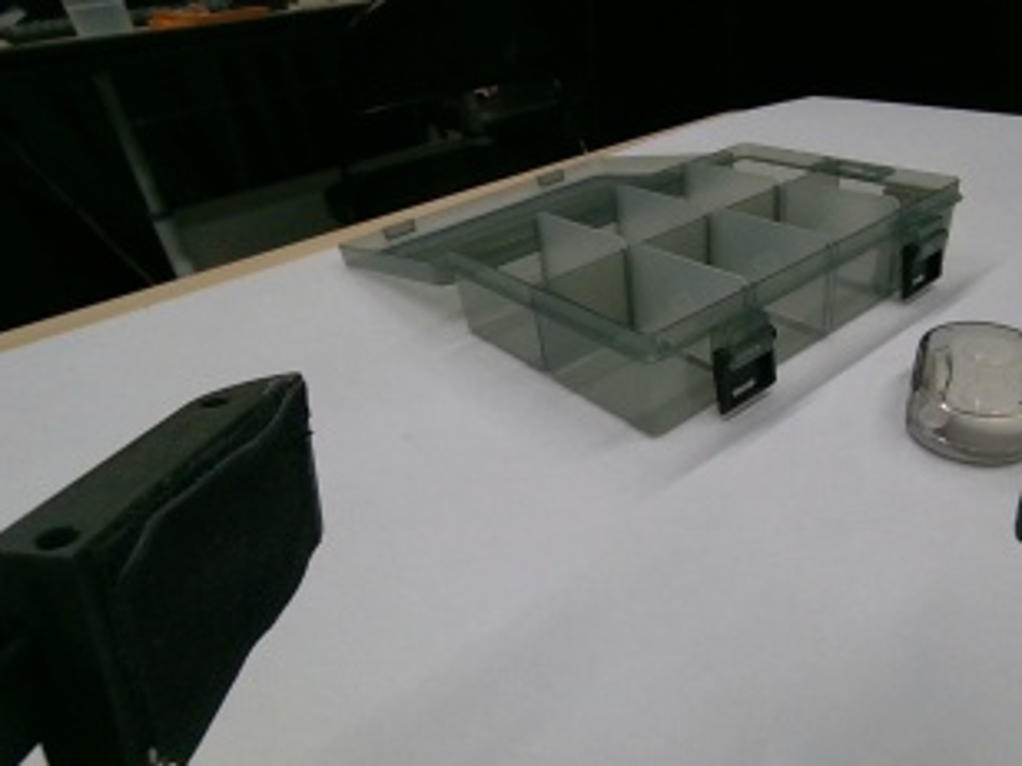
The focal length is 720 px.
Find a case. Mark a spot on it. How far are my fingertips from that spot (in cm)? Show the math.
Where the fingertips would meet: at (678, 445), depth ≈ 11.4 cm
Case: at (655, 273), depth ≈ 28.4 cm
Forward = object depth − fingertip depth = 28.4 − 11.4 = 17.0 cm
Right of the fingertips ≈ 0.5 cm
Down from the fingertips ≈ -5.7 cm
Distance = √(forward² + right² + down²) = √(17.0² + 0.5² + (-5.7)²) = 17.9 cm
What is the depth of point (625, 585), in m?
0.192
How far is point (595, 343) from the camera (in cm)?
25.1
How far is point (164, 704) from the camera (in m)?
0.061
